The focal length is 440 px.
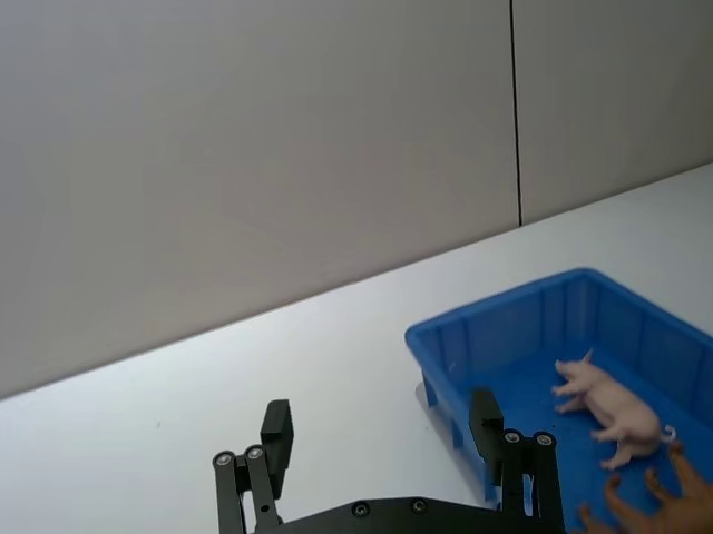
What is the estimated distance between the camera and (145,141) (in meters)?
0.451

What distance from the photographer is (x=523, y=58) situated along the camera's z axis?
1.773 feet

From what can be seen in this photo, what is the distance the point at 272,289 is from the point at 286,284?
19 millimetres

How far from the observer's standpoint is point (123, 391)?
1.451 feet

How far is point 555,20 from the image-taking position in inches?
21.02

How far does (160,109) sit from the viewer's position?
44.6 cm

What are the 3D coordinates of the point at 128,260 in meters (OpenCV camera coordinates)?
(-0.256, 0.001, 0.487)

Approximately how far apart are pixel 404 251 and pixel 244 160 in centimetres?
23.8

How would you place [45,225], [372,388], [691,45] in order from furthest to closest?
[691,45]
[45,225]
[372,388]

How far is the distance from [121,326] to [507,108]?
542 millimetres

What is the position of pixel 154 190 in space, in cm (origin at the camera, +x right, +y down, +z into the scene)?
(-22.0, -7.5, 47.1)

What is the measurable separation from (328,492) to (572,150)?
0.539 m

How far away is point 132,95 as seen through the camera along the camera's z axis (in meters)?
0.431

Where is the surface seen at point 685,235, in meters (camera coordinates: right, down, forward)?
(0.389, -0.030, 0.517)

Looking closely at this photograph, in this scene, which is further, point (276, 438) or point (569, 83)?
point (569, 83)

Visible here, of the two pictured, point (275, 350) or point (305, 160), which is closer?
point (275, 350)

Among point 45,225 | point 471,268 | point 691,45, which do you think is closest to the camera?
point 45,225

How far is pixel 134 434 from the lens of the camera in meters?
0.390

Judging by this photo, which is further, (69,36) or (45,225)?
(45,225)

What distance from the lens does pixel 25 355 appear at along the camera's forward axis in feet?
1.602

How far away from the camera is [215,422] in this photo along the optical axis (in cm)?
38.9

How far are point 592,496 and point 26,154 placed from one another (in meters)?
0.550

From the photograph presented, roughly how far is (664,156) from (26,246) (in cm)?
84.6
